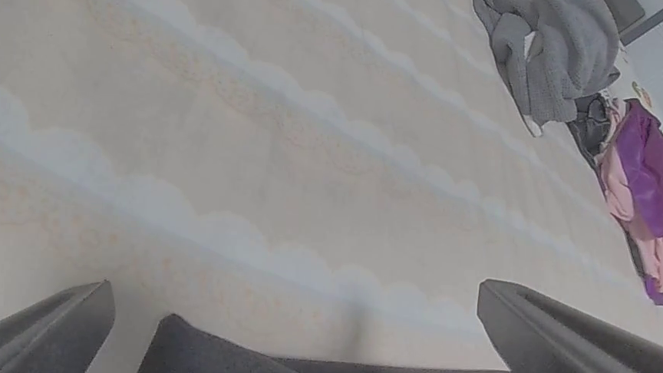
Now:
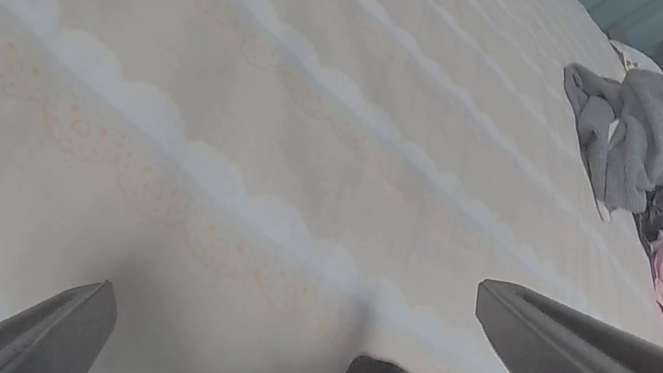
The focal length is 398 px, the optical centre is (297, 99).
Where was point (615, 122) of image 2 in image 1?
[531, 34]
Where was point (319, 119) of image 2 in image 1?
[128, 43]
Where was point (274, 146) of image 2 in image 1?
[64, 77]
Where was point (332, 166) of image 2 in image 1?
[145, 93]
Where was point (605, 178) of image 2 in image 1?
[527, 91]
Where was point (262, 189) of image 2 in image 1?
[46, 125]
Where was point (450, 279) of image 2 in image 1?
[326, 212]
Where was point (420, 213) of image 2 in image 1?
[276, 139]
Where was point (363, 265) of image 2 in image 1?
[192, 204]
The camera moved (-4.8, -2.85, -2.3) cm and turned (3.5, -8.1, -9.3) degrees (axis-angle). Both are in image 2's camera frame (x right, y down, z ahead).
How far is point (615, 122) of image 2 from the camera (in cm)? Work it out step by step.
In image 1: (531, 34)
Lens distortion: too large to triangulate
Estimated depth: about 38.3 cm
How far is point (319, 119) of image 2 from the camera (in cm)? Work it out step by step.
In image 1: (128, 43)
Lens distortion: too large to triangulate
Estimated depth: about 17.1 cm
